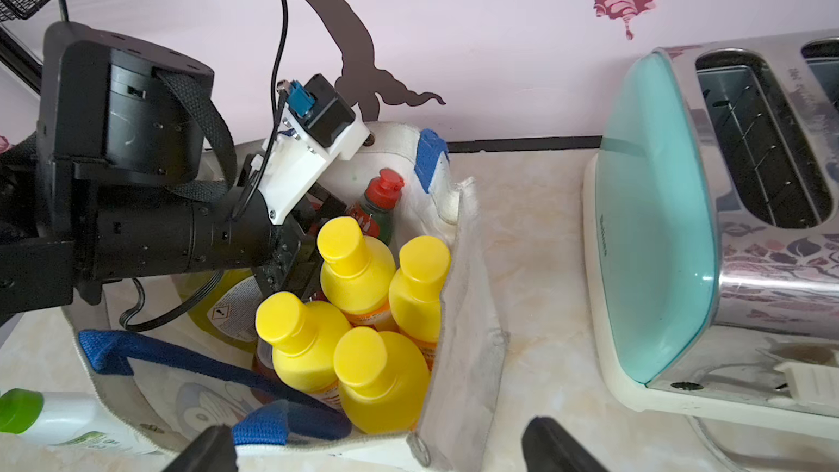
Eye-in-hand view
Which sideways direction, as seen in the image, moves the gripper toward the green cap located at column 11, row 412?
(a) right
(b) left
Answer: b
Please determine whether the yellow-green bottle located at column 380, row 364 is within 2 in of the gripper's fingertips in straight-line distance.
(a) Yes
(b) No
Answer: b
The red-capped bottle located at column 373, row 210 stays where it is. Does the green cap located at column 11, row 412 need to be moved left or right to reach it?
(a) right
(b) left
Answer: a
Measured from the camera, is the yellow-green bottle located at column 380, row 364 closer or farther than the green cap located at column 11, row 412?
(a) closer
(b) farther
Answer: a
Relative to where the red-capped bottle located at column 373, row 210 is in the frame, is the green cap located at column 11, row 412 up or down?
(a) down
(b) up
Answer: a
Seen from the camera, does the yellow-green bottle located at column 380, row 364 appear farther or closer than the red-capped bottle located at column 373, row 210?
(a) closer
(b) farther
Answer: a
